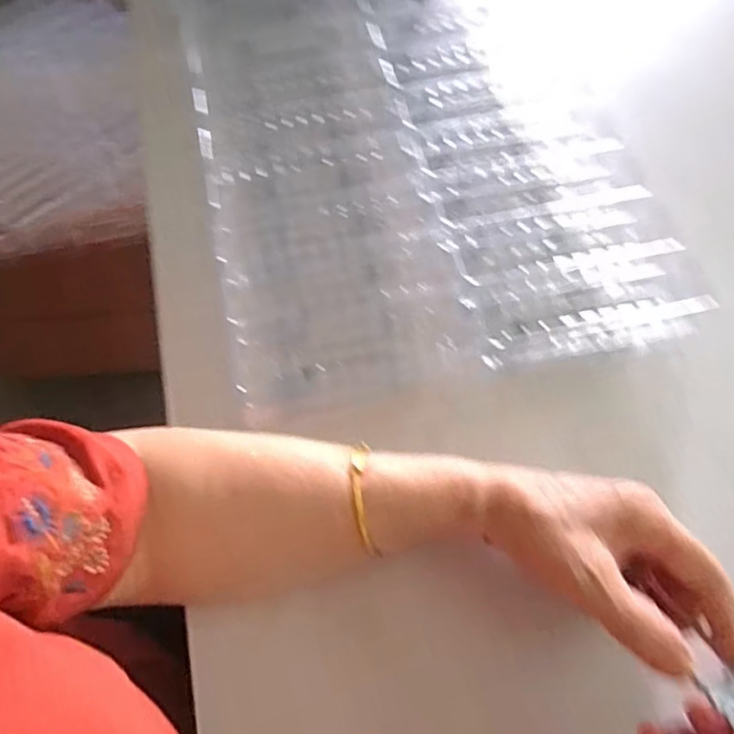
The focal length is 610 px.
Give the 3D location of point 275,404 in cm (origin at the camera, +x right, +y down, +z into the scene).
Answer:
(-7.0, 2.7, 45.7)

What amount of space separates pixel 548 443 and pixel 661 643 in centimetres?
17.7

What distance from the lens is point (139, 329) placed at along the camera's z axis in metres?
1.078

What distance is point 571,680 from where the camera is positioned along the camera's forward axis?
39.4cm

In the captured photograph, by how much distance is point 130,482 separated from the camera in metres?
0.326

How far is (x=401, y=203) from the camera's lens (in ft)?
1.609

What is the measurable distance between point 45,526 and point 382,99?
1.430 ft

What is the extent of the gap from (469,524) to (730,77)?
0.750 metres

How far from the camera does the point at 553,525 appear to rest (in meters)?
0.333

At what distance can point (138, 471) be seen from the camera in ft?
1.116

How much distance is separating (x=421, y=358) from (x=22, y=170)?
632mm

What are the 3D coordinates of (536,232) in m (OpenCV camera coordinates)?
(0.132, -0.107, 0.484)

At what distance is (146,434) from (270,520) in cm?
9.4

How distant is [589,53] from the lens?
797mm

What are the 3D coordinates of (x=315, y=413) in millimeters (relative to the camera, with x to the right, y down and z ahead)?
(-40, 34, 463)

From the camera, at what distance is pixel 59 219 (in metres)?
0.769

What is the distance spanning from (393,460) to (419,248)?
177 millimetres

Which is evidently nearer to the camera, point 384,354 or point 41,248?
point 384,354

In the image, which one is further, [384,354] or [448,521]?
[384,354]

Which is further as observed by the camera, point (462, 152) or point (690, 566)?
point (462, 152)

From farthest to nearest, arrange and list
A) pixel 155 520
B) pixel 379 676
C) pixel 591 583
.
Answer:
pixel 379 676 → pixel 155 520 → pixel 591 583

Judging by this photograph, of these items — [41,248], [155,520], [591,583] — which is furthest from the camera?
[41,248]

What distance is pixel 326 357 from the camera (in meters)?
0.466
